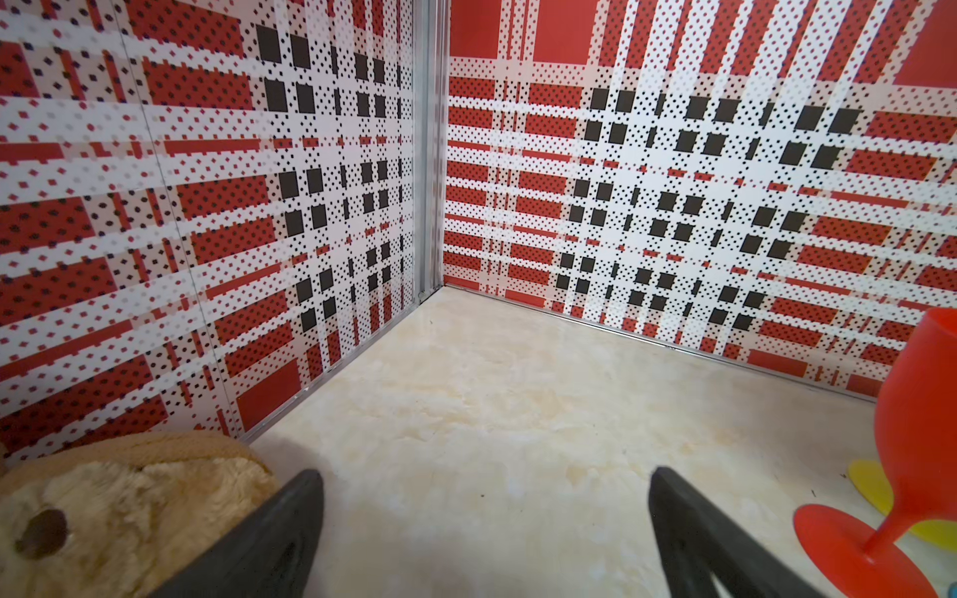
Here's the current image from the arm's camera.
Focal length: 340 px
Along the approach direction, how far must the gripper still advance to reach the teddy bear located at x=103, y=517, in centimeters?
1 centimeter in the pointing direction.
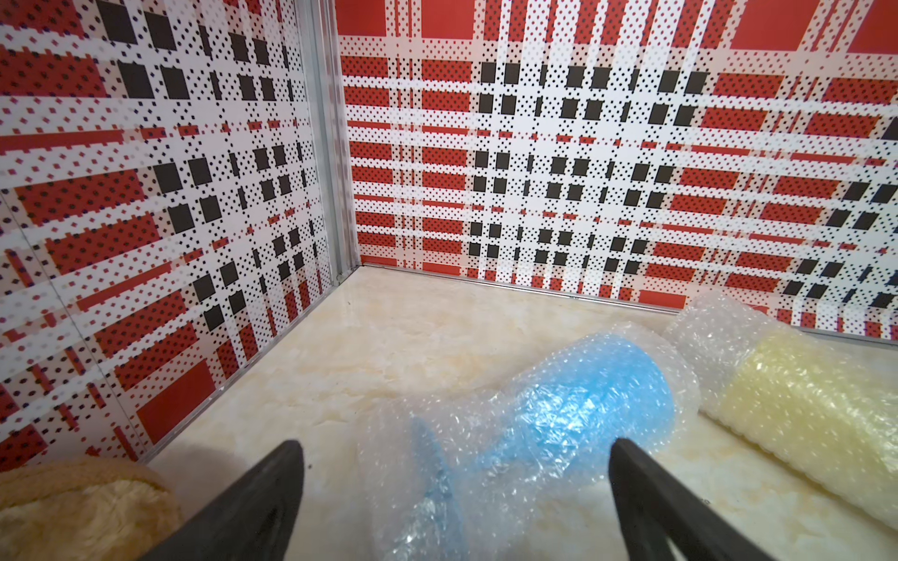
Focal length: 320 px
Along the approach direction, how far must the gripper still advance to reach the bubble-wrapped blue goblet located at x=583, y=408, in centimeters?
8 centimeters in the pointing direction.
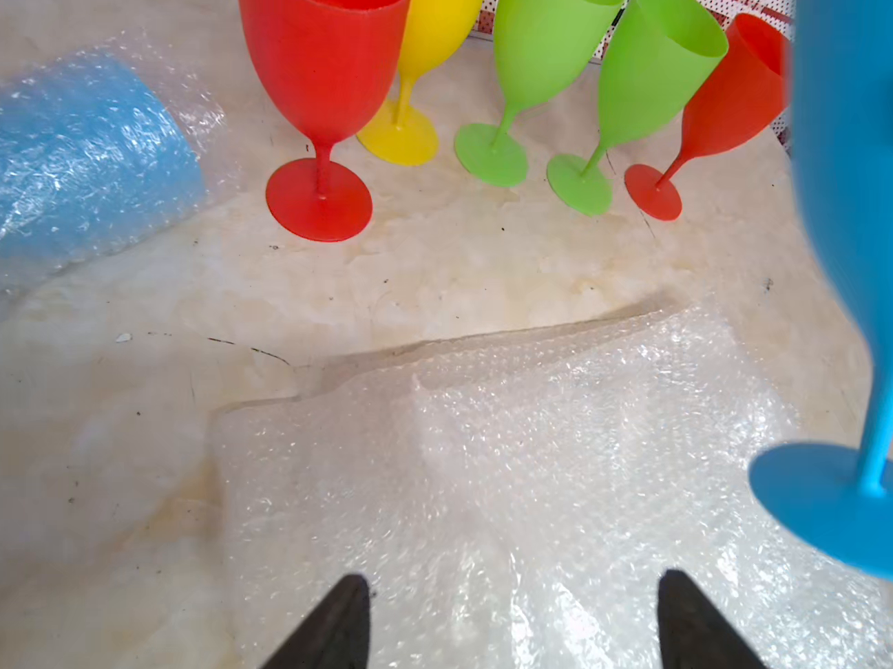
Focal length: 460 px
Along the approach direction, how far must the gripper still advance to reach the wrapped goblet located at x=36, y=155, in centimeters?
17 centimeters in the pointing direction.
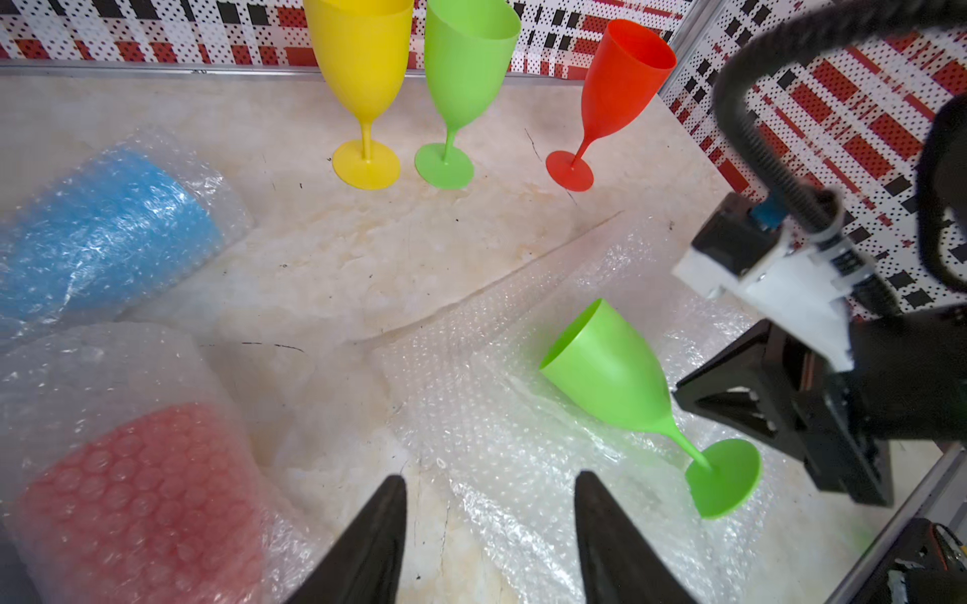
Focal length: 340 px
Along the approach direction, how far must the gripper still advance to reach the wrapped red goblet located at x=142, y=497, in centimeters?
4 centimeters in the pointing direction.
